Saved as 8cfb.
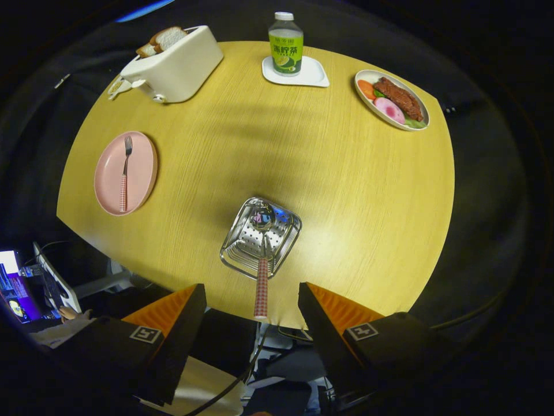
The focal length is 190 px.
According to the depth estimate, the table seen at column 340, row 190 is thirty-one centimetres from the camera.
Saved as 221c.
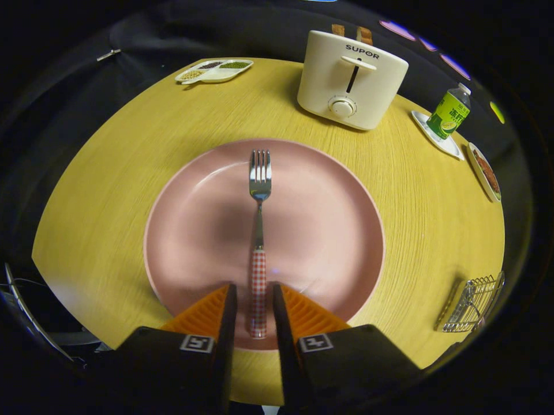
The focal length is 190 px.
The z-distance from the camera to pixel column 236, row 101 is twenty-six centimetres.
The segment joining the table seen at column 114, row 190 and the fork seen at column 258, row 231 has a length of twenty centimetres.
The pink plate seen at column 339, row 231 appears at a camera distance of seventeen centimetres.
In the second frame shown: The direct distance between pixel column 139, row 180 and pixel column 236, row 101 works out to twenty-one centimetres.
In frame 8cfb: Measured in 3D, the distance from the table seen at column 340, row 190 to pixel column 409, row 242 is nineteen centimetres.
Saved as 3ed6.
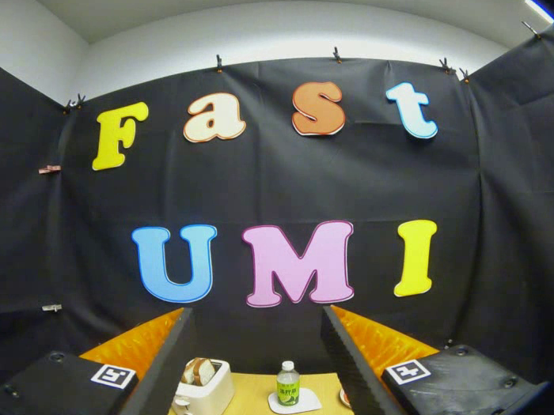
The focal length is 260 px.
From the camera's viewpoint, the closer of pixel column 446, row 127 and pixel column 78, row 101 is pixel column 446, row 127.
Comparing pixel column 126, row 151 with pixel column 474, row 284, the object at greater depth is pixel column 126, row 151.
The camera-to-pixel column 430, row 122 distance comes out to eighty-three centimetres.
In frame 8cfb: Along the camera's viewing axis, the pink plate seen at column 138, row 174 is thirty-two centimetres out.
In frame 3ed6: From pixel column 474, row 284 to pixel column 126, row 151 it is one hundred fifty centimetres.
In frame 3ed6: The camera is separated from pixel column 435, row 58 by ninety-two centimetres.
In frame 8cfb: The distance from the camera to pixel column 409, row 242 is thirty-one centimetres.
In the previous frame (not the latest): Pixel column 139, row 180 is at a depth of eighteen centimetres.
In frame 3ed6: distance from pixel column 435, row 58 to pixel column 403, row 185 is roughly eighty-nine centimetres
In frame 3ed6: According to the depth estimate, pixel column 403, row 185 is eighty-one centimetres from the camera.
